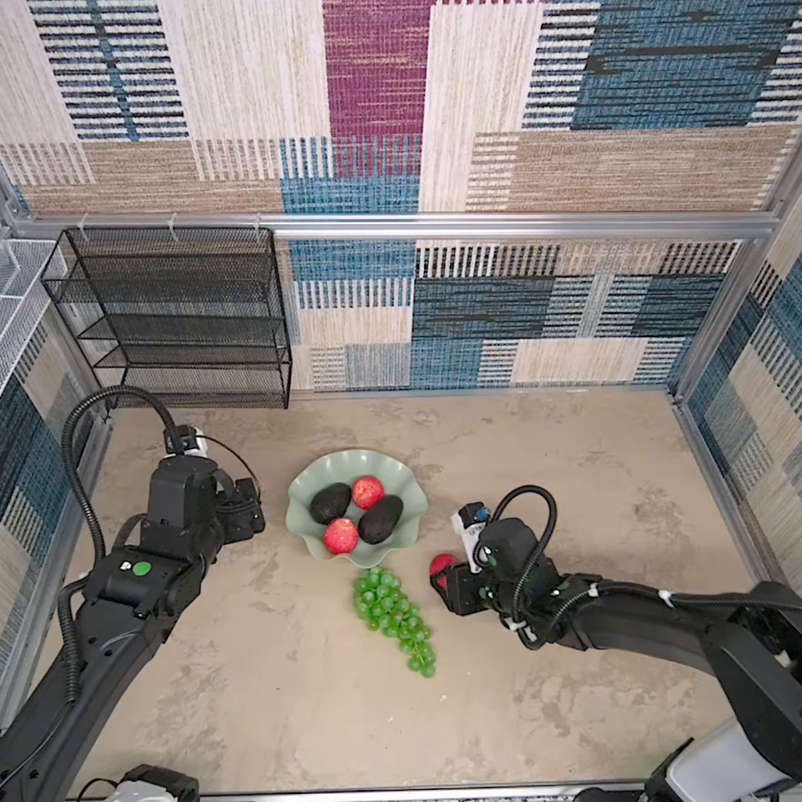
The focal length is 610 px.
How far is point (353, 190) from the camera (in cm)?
94.2
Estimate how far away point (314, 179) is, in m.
0.93
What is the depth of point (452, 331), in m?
1.17
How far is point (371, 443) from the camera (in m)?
1.16
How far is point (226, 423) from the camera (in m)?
1.19
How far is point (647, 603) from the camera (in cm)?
57.5
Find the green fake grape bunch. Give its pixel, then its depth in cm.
(379, 599), 90.4 cm
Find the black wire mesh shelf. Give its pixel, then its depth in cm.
(163, 316), 112.6 cm
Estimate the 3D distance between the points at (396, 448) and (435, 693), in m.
0.45
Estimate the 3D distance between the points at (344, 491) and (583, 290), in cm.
56.6
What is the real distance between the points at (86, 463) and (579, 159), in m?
1.03
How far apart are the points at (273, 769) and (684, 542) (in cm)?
73.8
